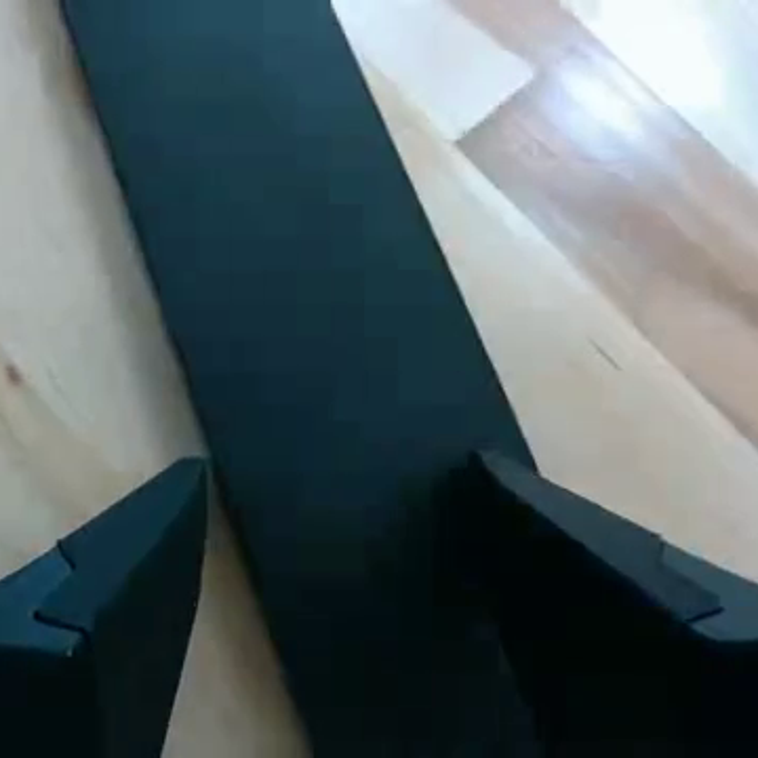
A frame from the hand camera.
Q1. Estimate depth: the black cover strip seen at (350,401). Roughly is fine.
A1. approximately 108 millimeters

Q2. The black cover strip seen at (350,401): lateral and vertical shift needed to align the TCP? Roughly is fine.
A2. 2 millimeters to the left, then 14 millimeters up

